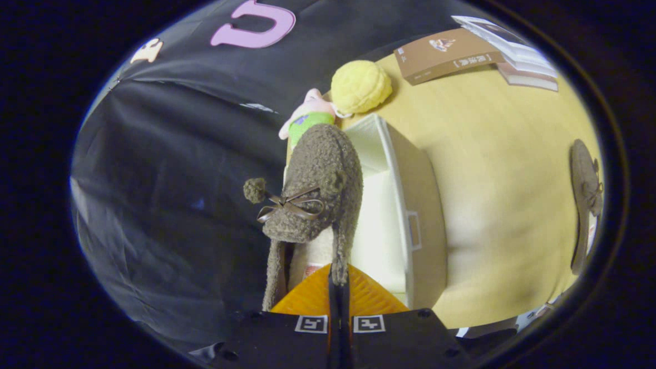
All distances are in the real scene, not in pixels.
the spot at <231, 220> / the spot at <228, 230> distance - 4.8 cm
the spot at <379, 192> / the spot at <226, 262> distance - 64.5 cm
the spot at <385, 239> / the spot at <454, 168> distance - 19.2 cm
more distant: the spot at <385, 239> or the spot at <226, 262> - the spot at <226, 262>
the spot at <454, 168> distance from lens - 25.2 cm
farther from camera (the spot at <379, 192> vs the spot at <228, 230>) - the spot at <228, 230>
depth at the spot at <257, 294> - 59.6 cm
